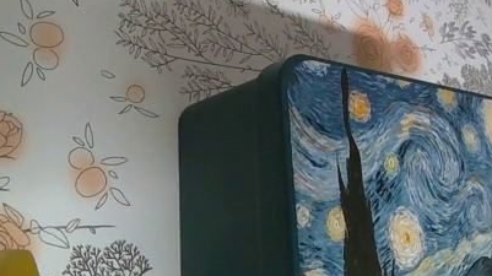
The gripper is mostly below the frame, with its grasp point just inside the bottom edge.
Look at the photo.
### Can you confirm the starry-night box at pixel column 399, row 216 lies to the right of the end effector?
Yes

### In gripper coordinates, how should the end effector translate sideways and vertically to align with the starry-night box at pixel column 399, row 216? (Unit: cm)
5.0 cm to the right, 5.3 cm down

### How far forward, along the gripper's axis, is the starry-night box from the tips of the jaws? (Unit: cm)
7.8 cm

